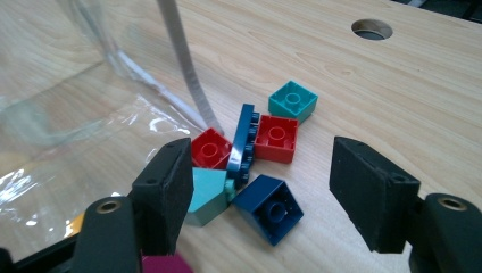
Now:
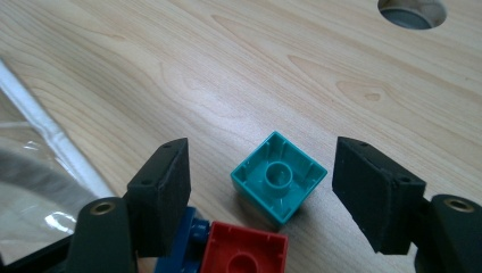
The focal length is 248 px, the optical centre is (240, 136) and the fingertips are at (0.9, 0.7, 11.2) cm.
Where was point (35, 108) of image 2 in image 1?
[150, 77]
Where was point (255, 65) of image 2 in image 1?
[276, 57]
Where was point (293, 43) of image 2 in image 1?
[299, 46]
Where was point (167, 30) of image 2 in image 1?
[221, 39]
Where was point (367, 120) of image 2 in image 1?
[342, 84]
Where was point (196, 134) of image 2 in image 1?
[245, 90]
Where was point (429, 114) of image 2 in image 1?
[378, 81]
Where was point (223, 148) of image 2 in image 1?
[261, 96]
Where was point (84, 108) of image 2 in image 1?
[177, 79]
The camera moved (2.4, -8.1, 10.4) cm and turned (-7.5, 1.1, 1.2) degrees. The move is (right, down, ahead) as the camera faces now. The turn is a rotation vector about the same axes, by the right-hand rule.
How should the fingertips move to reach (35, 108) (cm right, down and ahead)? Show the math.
Match in image 1: (150, 77)
Lens distortion: small
With the camera's turn undone = (150, 77) rotated by (7.5, -1.1, -1.2) degrees = (139, 43)
Disparity in x = 139 - 35 = 104 px
Pixels from centre = 139 - 240 = -101 px
Depth = (focal length * move right - pixels from centre * move ahead) / disparity = (248 * 2.4 - (-101) * 10.4) / 104 = (595.2 - (-1050.4)) / 104 = 1645.6 / 104 = 15.8 cm
Right of the camera = (x - centre x) * depth / focal length = (35 - 240) * 15.8 / 248 = -13.1 cm
Down from the camera = (y - centre y) * depth / focal length = (108 - 136) * 15.8 / 248 = -1.8 cm
Offset = (right, down, depth) - fingertips = (-13.1, -1.8, 15.8) - (0.9, 0.7, 11.2) = (-14.0, -2.5, 4.6) cm
Between the fingers? no
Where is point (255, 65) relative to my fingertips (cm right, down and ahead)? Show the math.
Match in image 1: (276, 57)
Lens distortion: small
With the camera's turn undone = (276, 57) rotated by (7.5, -1.1, -1.2) degrees = (271, 19)
Disparity in y = 19 - 65 = -46 px
Pixels from centre = 19 - 136 = -117 px
Depth = (focal length * move down - pixels from centre * move ahead) / disparity = (248 * (-8.1) - (-117) * 10.4) / (-46) = (-2008.8 - (-1216.8)) / (-46) = -792 / (-46) = 17.2 cm
Right of the camera = (x - centre x) * depth / focal length = (255 - 240) * 17.2 / 248 = 1.0 cm
Down from the camera = (y - centre y) * depth / focal length = (65 - 136) * 17.2 / 248 = -4.9 cm
Offset = (right, down, depth) - fingertips = (1.0, -4.9, 17.2) - (0.9, 0.7, 11.2) = (0.1, -5.6, 6.0) cm
Between the fingers? no
